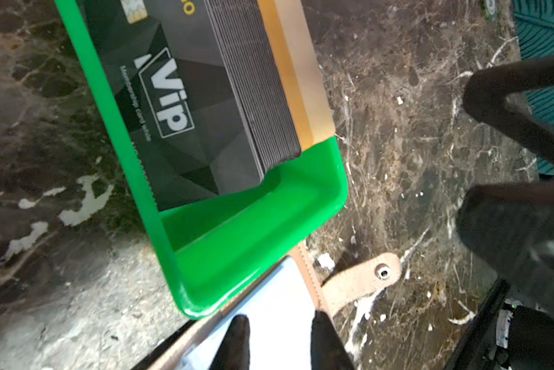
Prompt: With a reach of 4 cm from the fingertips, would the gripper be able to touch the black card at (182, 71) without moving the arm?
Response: No

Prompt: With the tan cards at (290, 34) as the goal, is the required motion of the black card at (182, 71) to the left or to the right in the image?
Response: right

